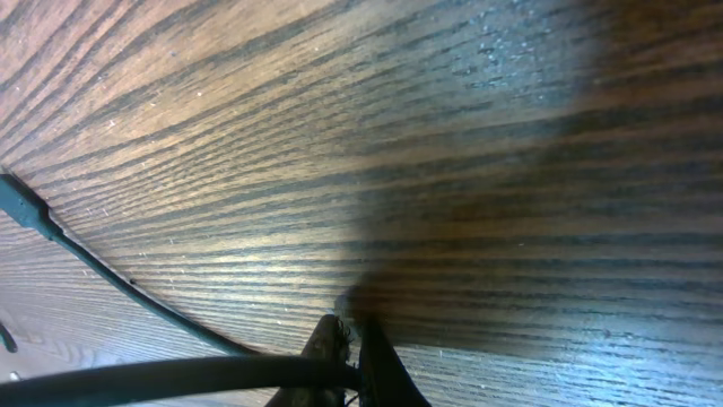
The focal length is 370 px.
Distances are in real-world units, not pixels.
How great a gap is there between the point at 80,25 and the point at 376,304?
10.0 cm

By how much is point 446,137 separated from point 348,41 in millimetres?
23

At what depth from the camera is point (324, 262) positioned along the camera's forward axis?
0.091 meters

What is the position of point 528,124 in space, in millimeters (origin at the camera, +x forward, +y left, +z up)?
(54, -25, 11)

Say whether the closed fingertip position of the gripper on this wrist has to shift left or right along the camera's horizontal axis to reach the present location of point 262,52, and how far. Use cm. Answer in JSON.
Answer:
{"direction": "left", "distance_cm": 1.8}

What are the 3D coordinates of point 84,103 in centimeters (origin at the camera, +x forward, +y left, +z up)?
(10.6, 8.0, 2.9)

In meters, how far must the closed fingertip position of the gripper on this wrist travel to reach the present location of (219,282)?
0.054

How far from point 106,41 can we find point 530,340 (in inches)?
4.64

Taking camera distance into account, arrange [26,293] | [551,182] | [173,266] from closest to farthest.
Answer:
[551,182], [173,266], [26,293]

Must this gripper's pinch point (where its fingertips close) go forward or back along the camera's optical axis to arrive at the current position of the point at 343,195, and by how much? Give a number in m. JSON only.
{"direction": "back", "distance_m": 0.018}

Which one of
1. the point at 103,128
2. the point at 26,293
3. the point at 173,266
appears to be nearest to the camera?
the point at 103,128

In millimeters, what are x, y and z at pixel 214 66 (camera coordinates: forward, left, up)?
(76, 30, 28)

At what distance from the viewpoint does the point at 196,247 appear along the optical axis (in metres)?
0.118

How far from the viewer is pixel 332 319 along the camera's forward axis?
3.44 inches

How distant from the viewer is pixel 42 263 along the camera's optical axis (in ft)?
0.697

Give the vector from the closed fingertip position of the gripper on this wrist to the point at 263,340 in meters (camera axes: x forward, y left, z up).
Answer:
(0.034, 0.033, -0.014)

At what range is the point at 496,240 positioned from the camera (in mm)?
66

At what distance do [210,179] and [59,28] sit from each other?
55mm

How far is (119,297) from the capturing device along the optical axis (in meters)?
0.179

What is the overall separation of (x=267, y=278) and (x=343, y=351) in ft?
0.126

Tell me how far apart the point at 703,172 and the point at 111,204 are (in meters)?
0.158

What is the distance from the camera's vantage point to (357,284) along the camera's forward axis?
90 millimetres

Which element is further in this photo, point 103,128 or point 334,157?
point 103,128

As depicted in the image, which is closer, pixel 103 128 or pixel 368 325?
pixel 368 325

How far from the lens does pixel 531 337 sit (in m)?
0.073

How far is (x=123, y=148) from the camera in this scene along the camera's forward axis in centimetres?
10.9

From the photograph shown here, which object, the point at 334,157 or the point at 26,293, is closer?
the point at 334,157
